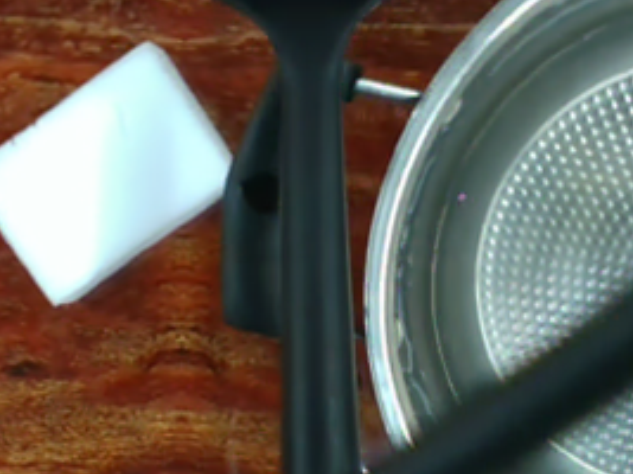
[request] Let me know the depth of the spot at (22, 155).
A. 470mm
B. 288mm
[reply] A
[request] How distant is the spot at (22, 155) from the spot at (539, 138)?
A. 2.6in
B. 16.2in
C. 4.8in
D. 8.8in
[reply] D
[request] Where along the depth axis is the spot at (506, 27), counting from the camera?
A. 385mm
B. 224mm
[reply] A
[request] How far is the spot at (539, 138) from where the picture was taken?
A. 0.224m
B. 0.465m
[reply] B
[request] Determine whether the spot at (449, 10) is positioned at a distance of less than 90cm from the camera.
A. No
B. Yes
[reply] B
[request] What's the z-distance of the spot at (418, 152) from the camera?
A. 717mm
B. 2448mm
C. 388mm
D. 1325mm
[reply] C
